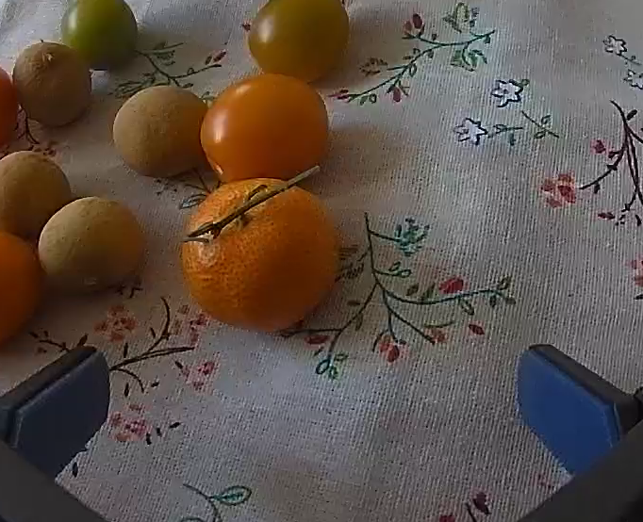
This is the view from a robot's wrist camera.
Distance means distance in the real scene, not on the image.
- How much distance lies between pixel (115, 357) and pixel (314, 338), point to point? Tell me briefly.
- roughly 51mm
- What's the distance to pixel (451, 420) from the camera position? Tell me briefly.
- Its depth is about 152mm.
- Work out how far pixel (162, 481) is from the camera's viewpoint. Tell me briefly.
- I'd say 156mm.
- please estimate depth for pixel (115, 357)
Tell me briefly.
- 171mm, roughly.
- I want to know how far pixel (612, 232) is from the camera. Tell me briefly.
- Roughly 168mm.
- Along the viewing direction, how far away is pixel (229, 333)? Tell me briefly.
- That's 172mm.
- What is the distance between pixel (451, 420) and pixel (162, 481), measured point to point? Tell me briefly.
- The distance is about 67mm.
